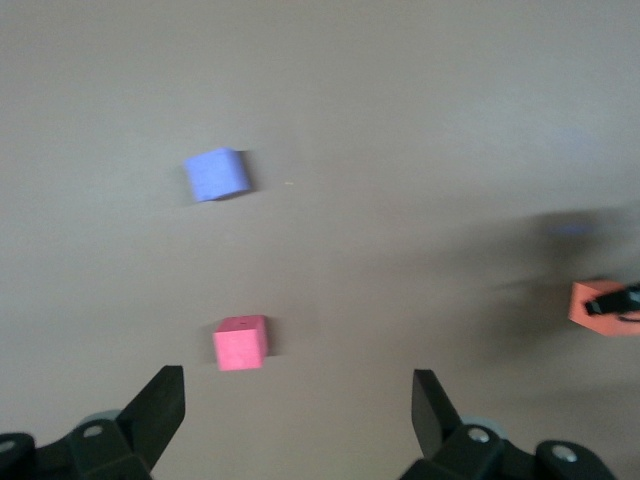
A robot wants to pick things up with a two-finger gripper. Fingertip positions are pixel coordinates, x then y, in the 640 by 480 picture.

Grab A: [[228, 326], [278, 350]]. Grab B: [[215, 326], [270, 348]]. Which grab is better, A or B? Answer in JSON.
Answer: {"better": "B", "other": "finger_hits_object"}

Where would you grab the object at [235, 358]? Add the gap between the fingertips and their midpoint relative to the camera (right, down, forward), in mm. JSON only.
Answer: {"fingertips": [[213, 346], [271, 334]], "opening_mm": 90, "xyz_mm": [-121, 144, 580]}

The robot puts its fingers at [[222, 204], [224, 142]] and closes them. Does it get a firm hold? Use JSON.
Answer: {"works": true}

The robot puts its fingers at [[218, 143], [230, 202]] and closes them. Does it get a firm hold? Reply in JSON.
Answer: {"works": true}

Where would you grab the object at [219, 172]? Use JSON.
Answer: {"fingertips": [[210, 145], [229, 203]]}

